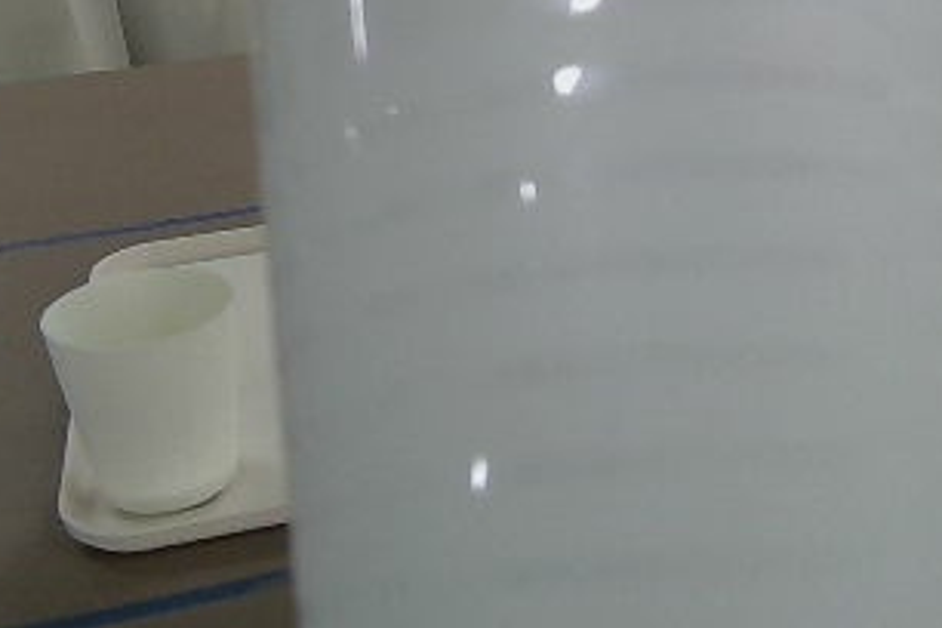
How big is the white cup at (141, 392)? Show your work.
True size ≈ 10.3 cm
Edge pixels: (134, 269), (148, 514)
Apparent size = √((148 - 134)² + (514 - 269)²) = 245 px
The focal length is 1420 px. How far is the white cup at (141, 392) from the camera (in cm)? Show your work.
Depth = focal length · true size / apparent size = 1420 · 10.3 / 245 = 59.7 cm
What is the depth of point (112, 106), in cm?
114.1
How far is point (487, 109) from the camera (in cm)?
13.1
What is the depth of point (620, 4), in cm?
13.0
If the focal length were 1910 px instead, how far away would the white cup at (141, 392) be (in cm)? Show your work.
Depth = focal length · true size / apparent size = 1910 · 10.3 / 245 = 80.3 cm
